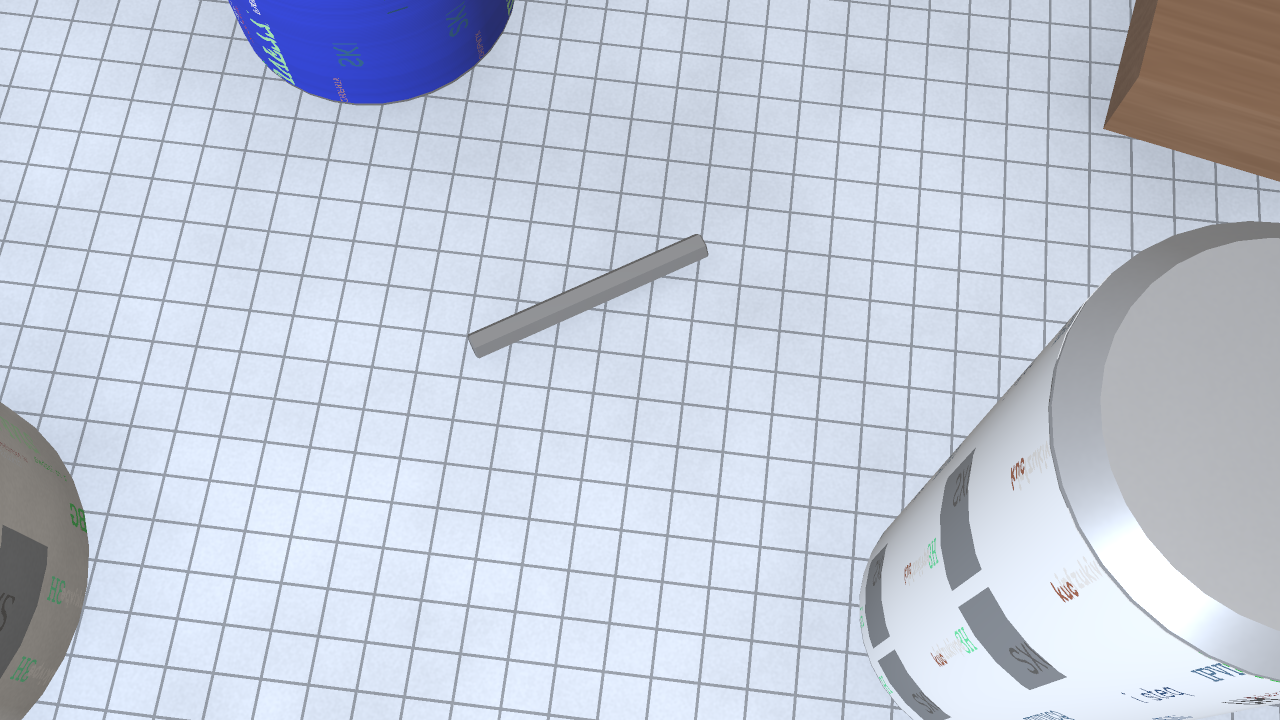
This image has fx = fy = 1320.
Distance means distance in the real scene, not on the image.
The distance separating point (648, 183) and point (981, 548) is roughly 5.8 in.
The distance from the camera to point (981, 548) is 6.9 in.
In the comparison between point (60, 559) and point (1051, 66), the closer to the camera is point (60, 559).
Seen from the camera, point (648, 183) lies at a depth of 11.8 in.
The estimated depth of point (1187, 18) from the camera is 11.4 in.
